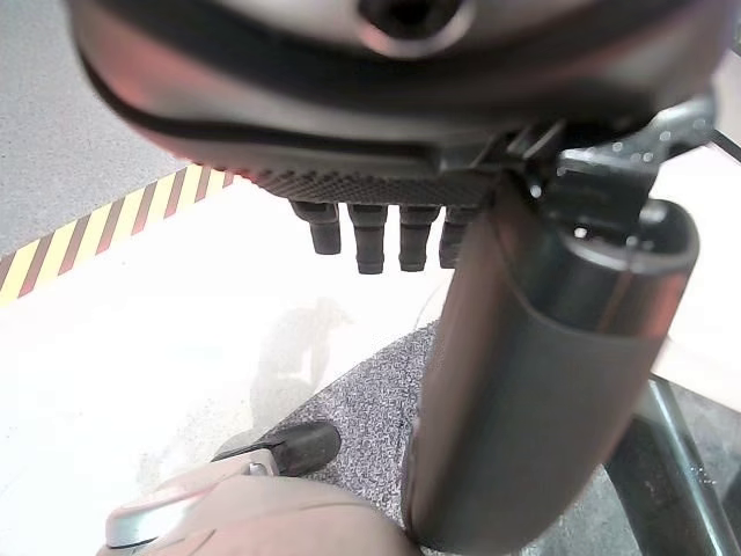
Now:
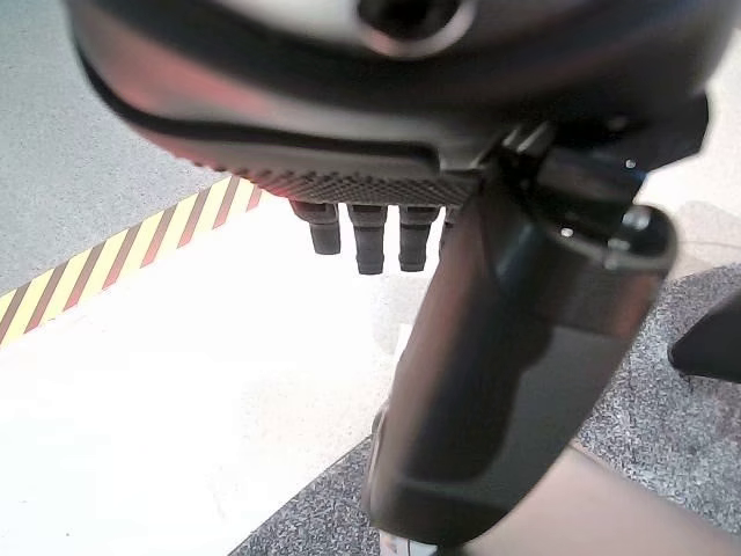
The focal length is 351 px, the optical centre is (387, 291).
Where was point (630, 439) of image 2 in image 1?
hidden
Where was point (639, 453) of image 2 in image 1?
hidden
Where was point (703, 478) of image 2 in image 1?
hidden
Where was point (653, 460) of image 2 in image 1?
hidden
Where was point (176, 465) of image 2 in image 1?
out of view
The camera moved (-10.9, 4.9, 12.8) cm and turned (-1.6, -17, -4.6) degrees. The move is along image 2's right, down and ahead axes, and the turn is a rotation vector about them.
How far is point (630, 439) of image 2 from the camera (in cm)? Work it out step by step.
In image 1: hidden, so can't triangulate
Depth ≈ 47.0 cm
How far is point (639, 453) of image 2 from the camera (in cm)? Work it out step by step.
In image 1: hidden, so can't triangulate
Depth ≈ 46.5 cm
